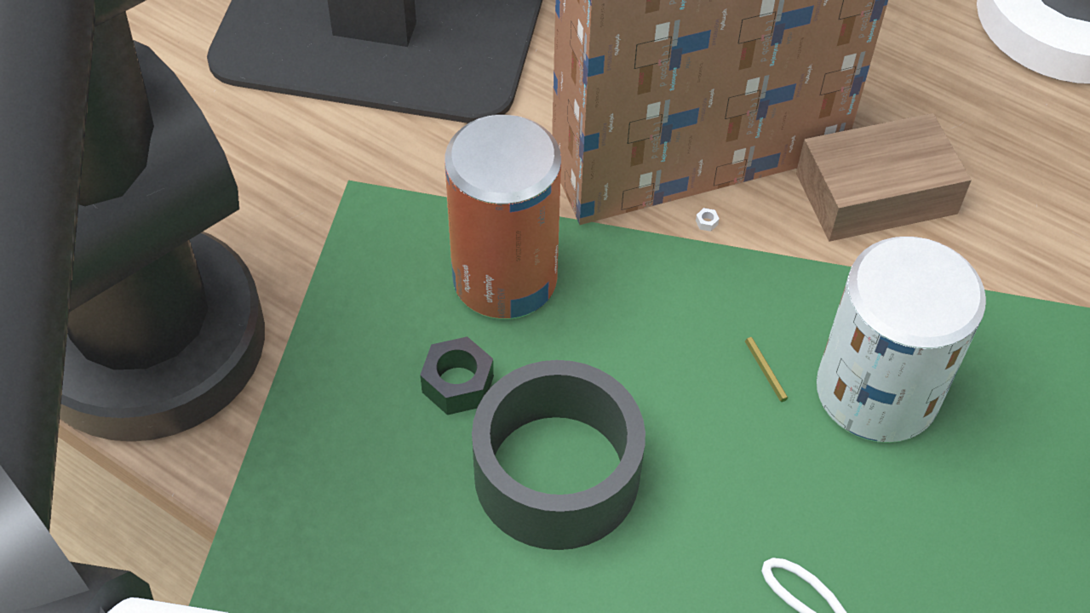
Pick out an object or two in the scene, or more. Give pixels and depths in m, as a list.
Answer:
- can (503, 214): 0.797 m

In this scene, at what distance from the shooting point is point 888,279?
0.77 m

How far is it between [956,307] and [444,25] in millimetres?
439

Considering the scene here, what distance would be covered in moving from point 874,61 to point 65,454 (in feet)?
3.76

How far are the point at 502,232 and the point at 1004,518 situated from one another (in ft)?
1.08

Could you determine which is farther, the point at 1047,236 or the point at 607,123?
the point at 1047,236

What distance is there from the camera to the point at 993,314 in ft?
2.93

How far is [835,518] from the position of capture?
2.662 feet

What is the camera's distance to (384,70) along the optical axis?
99.4 cm

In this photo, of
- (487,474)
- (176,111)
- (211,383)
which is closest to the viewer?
(176,111)

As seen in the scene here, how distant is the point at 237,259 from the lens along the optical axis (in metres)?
0.87

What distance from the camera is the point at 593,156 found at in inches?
34.50

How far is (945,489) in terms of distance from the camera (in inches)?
32.41

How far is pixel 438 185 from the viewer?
949 mm

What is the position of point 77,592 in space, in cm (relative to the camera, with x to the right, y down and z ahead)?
(-14.6, 9.0, 44.6)

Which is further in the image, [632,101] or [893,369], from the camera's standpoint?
[632,101]

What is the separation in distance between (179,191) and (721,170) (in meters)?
0.37

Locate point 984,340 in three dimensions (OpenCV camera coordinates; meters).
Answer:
(0.272, 0.021, 0.883)
